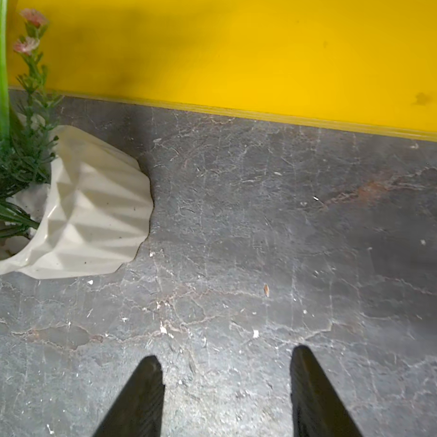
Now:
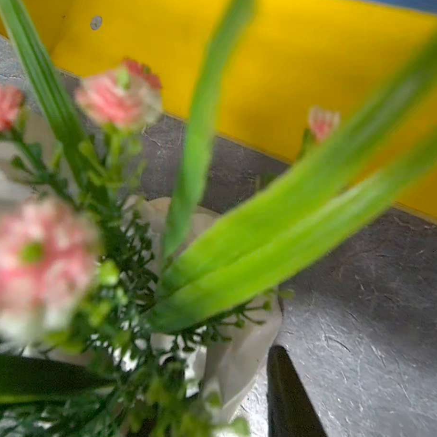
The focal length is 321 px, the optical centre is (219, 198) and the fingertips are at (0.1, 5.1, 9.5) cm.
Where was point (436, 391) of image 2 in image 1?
[243, 220]
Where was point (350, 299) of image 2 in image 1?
[192, 180]
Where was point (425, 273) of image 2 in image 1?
[231, 148]
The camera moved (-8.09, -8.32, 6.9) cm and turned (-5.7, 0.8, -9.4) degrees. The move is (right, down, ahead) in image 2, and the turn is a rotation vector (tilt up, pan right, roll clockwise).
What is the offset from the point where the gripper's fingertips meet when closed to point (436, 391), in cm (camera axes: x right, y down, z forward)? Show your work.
Match in image 1: (243, 220)
Lens distortion: small
Corrected for the turn = (243, 220) rotated by (5.7, -0.8, 9.4) degrees = (237, 191)
Parallax in y = 191 − 391 = -200 px
Pixels from centre = 191 − 198 = -7 px
Depth = (focal length × move down − pixels from centre × move ahead) ÷ parallax = (321 × (-8.32) − (-7) × 6.9) ÷ (-200) = (-2670.72 − (-48.3)) ÷ (-200) = -2622.42 ÷ (-200) = 13.1 cm
Right of the camera ≈ 8.9 cm
Down from the camera ≈ 7.4 cm
Offset = (right, down, depth) − fingertips = (8.9, 7.4, 13.1) − (0.1, 5.1, 9.5) = (8.8, 2.3, 3.6) cm
Is that point where the fingertips would close? no
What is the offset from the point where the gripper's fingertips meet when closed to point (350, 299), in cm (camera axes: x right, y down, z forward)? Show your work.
Match in image 1: (192, 180)
Lens distortion: small
Corrected for the turn = (192, 180) rotated by (5.7, -0.8, 9.4) degrees = (193, 143)
Parallax in x = 193 − 350 = -157 px
Pixels from centre = 193 − 219 = -26 px
Depth = (focal length × move right − pixels from centre × move ahead) ÷ parallax = (321 × (-8.09) − (-26) × 6.9) ÷ (-157) = (-2596.89 − (-179.4)) ÷ (-157) = -2417.49 ÷ (-157) = 15.4 cm
Right of the camera ≈ 6.3 cm
Down from the camera ≈ 4.5 cm
Offset = (right, down, depth) − fingertips = (6.3, 4.5, 15.4) − (0.1, 5.1, 9.5) = (6.2, -0.6, 5.9) cm
Is that point where the fingertips would close? no
